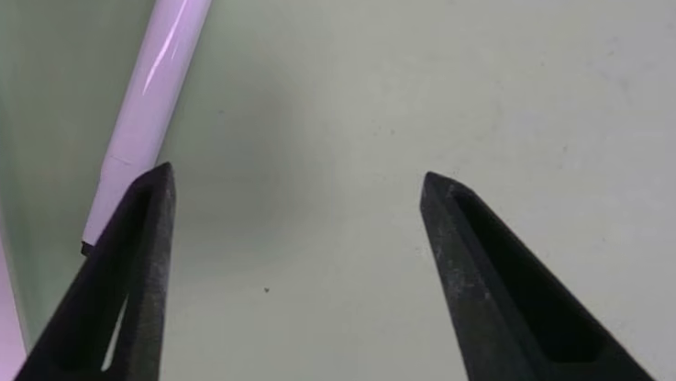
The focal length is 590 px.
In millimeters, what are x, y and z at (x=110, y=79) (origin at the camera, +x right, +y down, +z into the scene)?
(-81, -39, 201)

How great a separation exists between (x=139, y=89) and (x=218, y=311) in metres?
0.084

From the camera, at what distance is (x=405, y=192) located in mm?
208

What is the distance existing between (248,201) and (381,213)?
0.046m

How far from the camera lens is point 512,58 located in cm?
20.4

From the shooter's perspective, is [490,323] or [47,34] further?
[47,34]

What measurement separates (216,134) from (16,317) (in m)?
0.107

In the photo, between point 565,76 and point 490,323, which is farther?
point 565,76

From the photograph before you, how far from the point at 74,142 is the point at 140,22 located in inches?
1.93

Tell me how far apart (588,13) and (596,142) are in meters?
0.042

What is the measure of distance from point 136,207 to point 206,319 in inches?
4.13

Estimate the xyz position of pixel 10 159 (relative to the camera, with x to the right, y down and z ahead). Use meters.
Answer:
(-0.121, -0.012, 0.204)

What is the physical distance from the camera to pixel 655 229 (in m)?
0.212

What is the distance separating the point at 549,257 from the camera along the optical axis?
212mm

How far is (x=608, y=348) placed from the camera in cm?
9.2

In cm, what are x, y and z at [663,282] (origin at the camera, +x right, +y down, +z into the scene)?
(10.8, 3.1, 21.4)

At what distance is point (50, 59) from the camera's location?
0.656 feet

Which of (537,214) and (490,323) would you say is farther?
(537,214)

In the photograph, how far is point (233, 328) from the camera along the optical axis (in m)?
0.212

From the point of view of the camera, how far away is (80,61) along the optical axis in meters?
0.200

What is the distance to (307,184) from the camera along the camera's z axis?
0.207 metres
